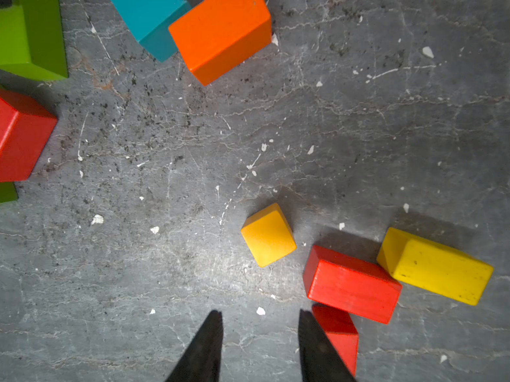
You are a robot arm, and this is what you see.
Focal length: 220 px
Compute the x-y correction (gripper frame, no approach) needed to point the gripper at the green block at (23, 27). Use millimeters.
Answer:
Left: 158 millimeters, then up: 116 millimeters
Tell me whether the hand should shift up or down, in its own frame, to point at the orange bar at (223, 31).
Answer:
Up
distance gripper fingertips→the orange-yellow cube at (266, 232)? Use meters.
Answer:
0.061 meters
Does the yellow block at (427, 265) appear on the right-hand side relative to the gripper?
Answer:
Yes
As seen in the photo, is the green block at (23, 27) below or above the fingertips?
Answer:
Above
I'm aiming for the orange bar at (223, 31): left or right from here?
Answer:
Left
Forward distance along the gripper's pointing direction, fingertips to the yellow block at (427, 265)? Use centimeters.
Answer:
5.1 centimeters
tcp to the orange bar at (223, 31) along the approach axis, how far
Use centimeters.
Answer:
9.9 centimeters
